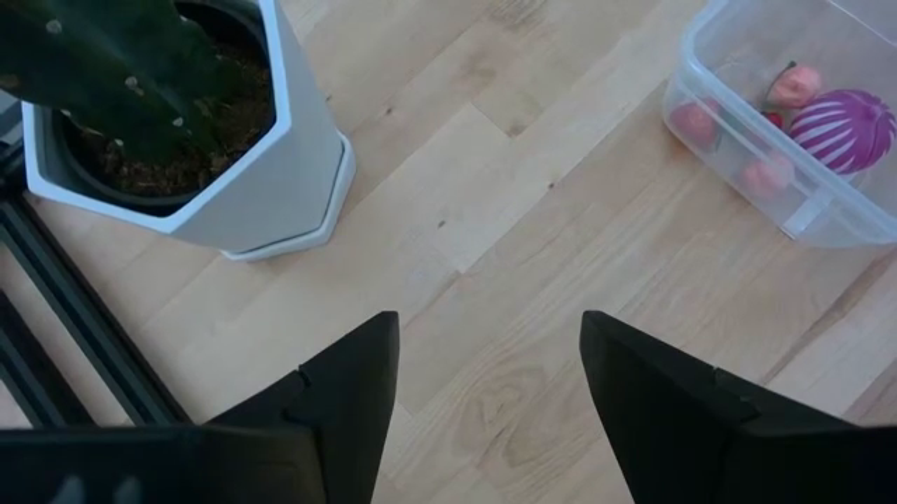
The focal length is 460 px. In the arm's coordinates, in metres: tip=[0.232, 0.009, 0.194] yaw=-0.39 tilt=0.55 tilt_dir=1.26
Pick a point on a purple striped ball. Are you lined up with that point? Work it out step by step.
Purple striped ball: at (845, 125)
Going straight down, the gripper lands at: (482, 343)
Gap right in the picture ≈ 0.228 m
Gap up in the picture ≈ 0.134 m
Picture right, in the arm's axes = (cos(yaw), sin(yaw)) = (cos(-0.39), sin(-0.39)) = (0.925, -0.380)
Picture up, in the arm's axes = (-sin(yaw), cos(yaw)) = (0.380, 0.925)
Move = gap right × picture right + gap up × picture up = 0.228 × (0.925, -0.380) + 0.134 × (0.380, 0.925) = (0.262, 0.037) m
Goal = tip + move = (0.232, 0.009) + (0.262, 0.037) = (0.494, 0.046) m
Distance to move = √(0.262² + 0.037²) = 0.265 m
Lined up (within 0.02 m)? 0.265 ≥ 0.02, so no
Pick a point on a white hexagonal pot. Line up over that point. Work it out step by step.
White hexagonal pot: at (262, 214)
Going straight down, the gripper lands at: (482, 343)
Gap right in the picture ≈ -0.124 m
Gap up in the picture ≈ 0.070 m
Picture right, in the arm's axes = (cos(yaw), sin(yaw)) = (cos(-0.39), sin(-0.39)) = (0.925, -0.380)
Picture up, in the arm's axes = (-sin(yaw), cos(yaw)) = (0.380, 0.925)
Move = gap right × picture right + gap up × picture up = -0.124 × (0.925, -0.380) + 0.070 × (0.380, 0.925) = (-0.088, 0.112) m
Goal = tip + move = (0.232, 0.009) + (-0.088, 0.112) = (0.144, 0.121) m
Distance to move = √((-0.088)² + 0.112²) = 0.142 m
Lined up before the move (within 0.02 m)? 0.142 ≥ 0.02, so no
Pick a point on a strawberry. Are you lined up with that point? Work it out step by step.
Strawberry: at (693, 123)
Going straight down, the gripper lands at: (482, 343)
Gap right in the picture ≈ 0.139 m
Gap up in the picture ≈ 0.140 m
Picture right, in the arm's axes = (cos(yaw), sin(yaw)) = (cos(-0.39), sin(-0.39)) = (0.925, -0.380)
Picture up, in the arm's axes = (-sin(yaw), cos(yaw)) = (0.380, 0.925)
Move = gap right × picture right + gap up × picture up = 0.139 × (0.925, -0.380) + 0.140 × (0.380, 0.925) = (0.182, 0.077) m
Goal = tip + move = (0.232, 0.009) + (0.182, 0.077) = (0.414, 0.086) m
Distance to move = √(0.182² + 0.077²) = 0.198 m
Lined up (within 0.02 m)? 0.198 ≥ 0.02, so no
